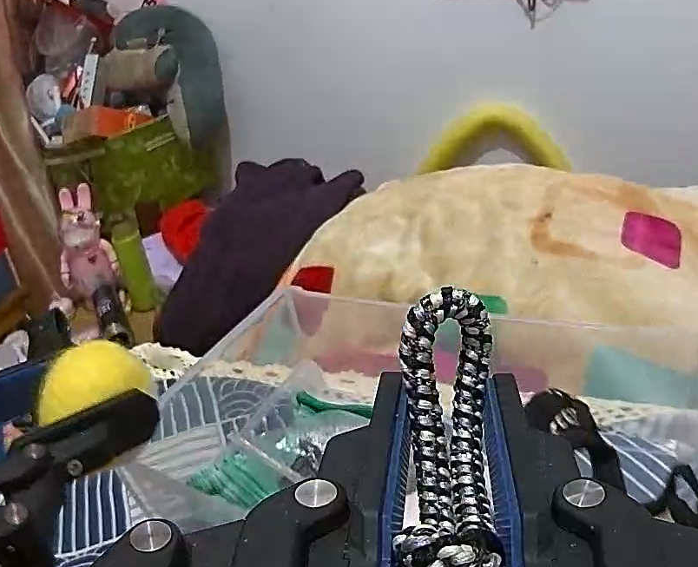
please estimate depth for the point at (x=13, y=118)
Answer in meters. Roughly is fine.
roughly 1.46 m
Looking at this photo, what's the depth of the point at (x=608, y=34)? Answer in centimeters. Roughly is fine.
roughly 115 cm
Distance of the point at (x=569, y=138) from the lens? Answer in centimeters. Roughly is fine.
roughly 134 cm
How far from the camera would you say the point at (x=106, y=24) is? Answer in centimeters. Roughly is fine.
roughly 164 cm
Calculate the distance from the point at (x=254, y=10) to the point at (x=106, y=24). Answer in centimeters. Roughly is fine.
roughly 61 cm
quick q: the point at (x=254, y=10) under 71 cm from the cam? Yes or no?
no
